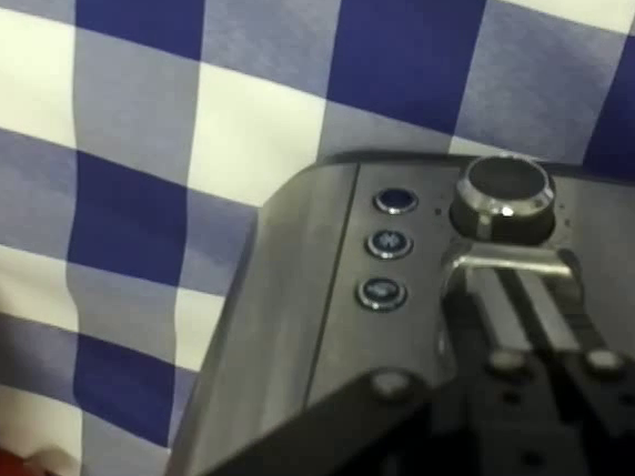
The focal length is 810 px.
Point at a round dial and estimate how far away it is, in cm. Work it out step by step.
Position in the image: (505, 200)
Edge pixels: (453, 201), (553, 201)
Span in the image = 553 - 453 = 100 px
Physical span ≈ 2.4 cm
Distance from the camera = focal length * physical span / span in the image = 810 * 2.4 / 100 = 19.4 cm
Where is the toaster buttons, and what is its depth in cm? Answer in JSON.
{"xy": [387, 245], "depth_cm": 20.4}
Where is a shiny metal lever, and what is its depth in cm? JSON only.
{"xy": [512, 257], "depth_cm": 18.1}
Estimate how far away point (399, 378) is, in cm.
12.1
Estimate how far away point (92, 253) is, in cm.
29.7
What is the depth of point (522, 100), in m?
0.240
